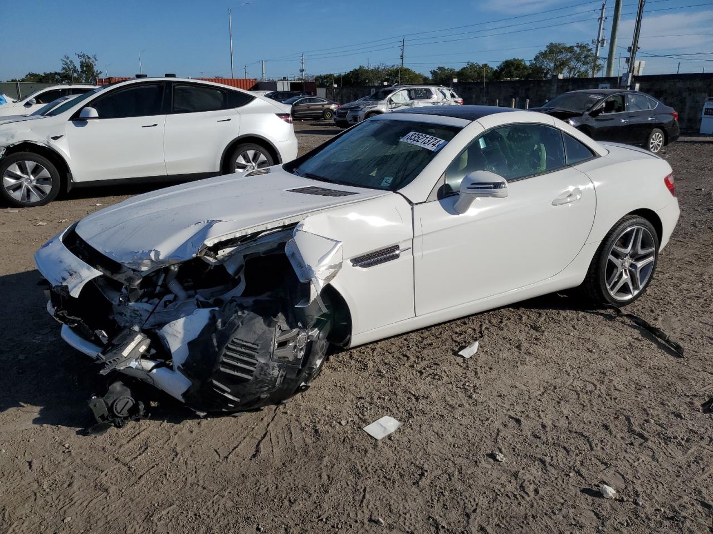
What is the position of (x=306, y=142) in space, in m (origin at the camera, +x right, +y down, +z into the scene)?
(-1.50, -3.75, 17.28)

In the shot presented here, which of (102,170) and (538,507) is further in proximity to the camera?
(102,170)

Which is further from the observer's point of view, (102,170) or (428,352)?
(102,170)

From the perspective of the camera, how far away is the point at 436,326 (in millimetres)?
4301

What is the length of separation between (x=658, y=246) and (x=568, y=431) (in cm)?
237

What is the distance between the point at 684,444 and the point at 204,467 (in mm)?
2419

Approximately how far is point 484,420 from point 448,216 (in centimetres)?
123

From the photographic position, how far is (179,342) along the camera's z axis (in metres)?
2.91

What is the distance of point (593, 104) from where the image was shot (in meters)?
13.7

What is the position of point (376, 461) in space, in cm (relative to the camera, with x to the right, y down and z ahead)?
(10, 95, 280)

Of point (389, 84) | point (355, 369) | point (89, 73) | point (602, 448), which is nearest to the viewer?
point (602, 448)

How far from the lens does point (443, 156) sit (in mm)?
3693

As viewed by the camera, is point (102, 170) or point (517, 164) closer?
point (517, 164)

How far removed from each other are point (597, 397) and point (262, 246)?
2.14 meters

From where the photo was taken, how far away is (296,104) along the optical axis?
29.5m

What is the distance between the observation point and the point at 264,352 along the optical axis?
115 inches

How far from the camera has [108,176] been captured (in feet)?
25.9

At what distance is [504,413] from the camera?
10.6 ft

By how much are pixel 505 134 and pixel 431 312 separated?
141cm

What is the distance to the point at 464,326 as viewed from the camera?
4.31m

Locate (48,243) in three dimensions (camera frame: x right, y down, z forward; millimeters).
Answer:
(-1966, -151, 3658)

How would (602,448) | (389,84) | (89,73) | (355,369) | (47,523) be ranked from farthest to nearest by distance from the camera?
(389,84), (89,73), (355,369), (602,448), (47,523)

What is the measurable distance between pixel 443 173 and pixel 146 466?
237cm
